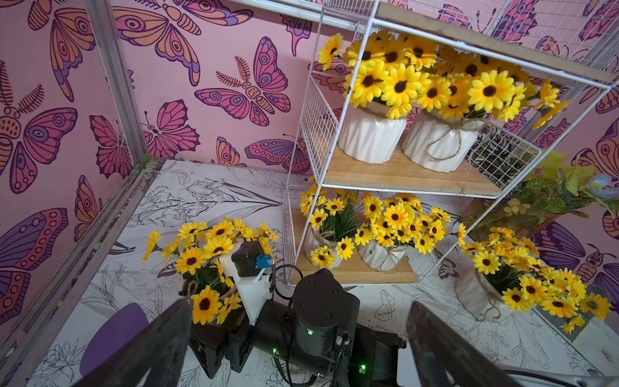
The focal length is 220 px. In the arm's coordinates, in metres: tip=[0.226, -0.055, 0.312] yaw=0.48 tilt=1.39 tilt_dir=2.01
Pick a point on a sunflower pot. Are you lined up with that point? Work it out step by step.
Sunflower pot: pixel (439, 140)
Going straight down, the gripper lands: below the image
Error right in the image ≈ 0.212 m
Error up in the image ≈ 0.249 m
Image right, in the arm's axes = (cos(yaw), sin(yaw)) = (cos(0.48), sin(0.48)) = (0.887, 0.462)
Image up, in the arm's axes = (-sin(yaw), cos(yaw)) = (-0.462, 0.887)
Move = error right × image right + error up × image up = 0.212 × (0.887, 0.462) + 0.249 × (-0.462, 0.887) = (0.073, 0.319) m
Goal = tip + move = (0.226, -0.055) + (0.073, 0.319) = (0.299, 0.264) m
Length of the move = √(0.073² + 0.319²) = 0.327 m
Lined up (within 0.02 m)? 0.327 ≥ 0.02, so no
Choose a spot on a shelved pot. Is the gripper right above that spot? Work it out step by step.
Shelved pot: pixel (383, 258)
Going straight down, the gripper lands: below the image
Error right in the image ≈ 0.232 m
Error up in the image ≈ 0.231 m
Image right, in the arm's axes = (cos(yaw), sin(yaw)) = (cos(0.48), sin(0.48)) = (0.887, 0.462)
Image up, in the arm's axes = (-sin(yaw), cos(yaw)) = (-0.462, 0.887)
Move = error right × image right + error up × image up = 0.232 × (0.887, 0.462) + 0.231 × (-0.462, 0.887) = (0.099, 0.312) m
Goal = tip + move = (0.226, -0.055) + (0.099, 0.312) = (0.325, 0.257) m
Length of the move = √(0.099² + 0.312²) = 0.327 m
Lined up (within 0.02 m)? 0.327 ≥ 0.02, so no
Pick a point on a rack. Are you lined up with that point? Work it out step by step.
Rack: pixel (501, 157)
Going straight down, the gripper lands: below the image
Error right in the image ≈ 0.342 m
Error up in the image ≈ 0.264 m
Image right, in the arm's axes = (cos(yaw), sin(yaw)) = (cos(0.48), sin(0.48)) = (0.887, 0.462)
Image up, in the arm's axes = (-sin(yaw), cos(yaw)) = (-0.462, 0.887)
Move = error right × image right + error up × image up = 0.342 × (0.887, 0.462) + 0.264 × (-0.462, 0.887) = (0.181, 0.392) m
Goal = tip + move = (0.226, -0.055) + (0.181, 0.392) = (0.407, 0.337) m
Length of the move = √(0.181² + 0.392²) = 0.432 m
Lined up (within 0.02 m)? 0.432 ≥ 0.02, so no
